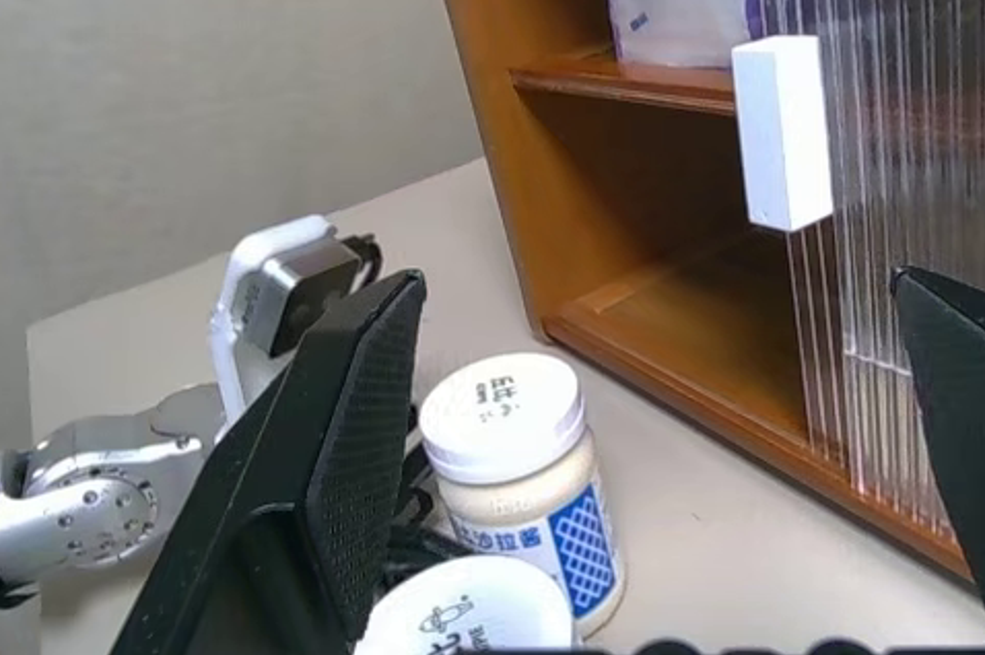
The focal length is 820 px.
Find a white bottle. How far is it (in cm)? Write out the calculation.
Location: (510, 441)
Edges: (452, 519), (597, 481)
Apparent size = √((597 − 452)² + (519 − 481)²) = 150 px
True size ≈ 5.0 cm
Distance = focal length × true size ÷ apparent size = 820 × 5.0 ÷ 150 = 27.3 cm
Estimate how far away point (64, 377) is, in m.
0.557
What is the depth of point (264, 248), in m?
0.280
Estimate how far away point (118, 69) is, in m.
0.887
